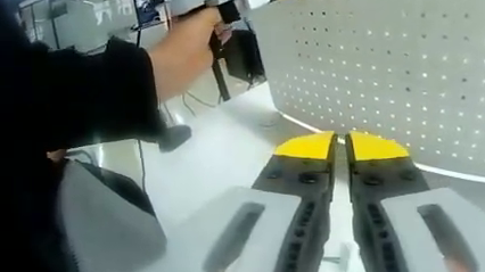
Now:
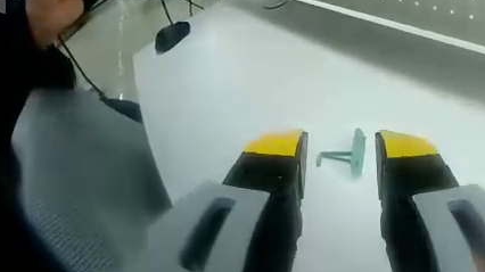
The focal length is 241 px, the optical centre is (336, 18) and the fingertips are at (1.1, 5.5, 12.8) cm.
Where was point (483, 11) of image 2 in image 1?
[450, 136]
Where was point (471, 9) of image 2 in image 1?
[440, 134]
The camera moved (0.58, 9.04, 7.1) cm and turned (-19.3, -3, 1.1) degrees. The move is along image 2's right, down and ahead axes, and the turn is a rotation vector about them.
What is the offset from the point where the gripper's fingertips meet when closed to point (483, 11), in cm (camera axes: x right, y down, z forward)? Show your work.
Same point in image 1: (450, 136)
Lens distortion: too large to triangulate
Depth ≈ 24.7 cm
Right of the camera ≈ 17.3 cm
Down from the camera ≈ -0.8 cm
Offset = (right, down, depth) − fingertips = (17.3, -0.8, 24.7) − (1.1, 5.5, 12.8) = (16.2, -6.3, 11.9) cm
Is that point where the fingertips would close? no
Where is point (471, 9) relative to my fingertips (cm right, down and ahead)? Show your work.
Same point in image 1: (440, 134)
Lens distortion: too large to triangulate
Depth ≈ 25.7 cm
Right of the camera ≈ 16.2 cm
Down from the camera ≈ -1.1 cm
Offset = (right, down, depth) − fingertips = (16.2, -1.1, 25.7) − (1.1, 5.5, 12.8) = (15.1, -6.6, 12.9) cm
Is that point where the fingertips would close? no
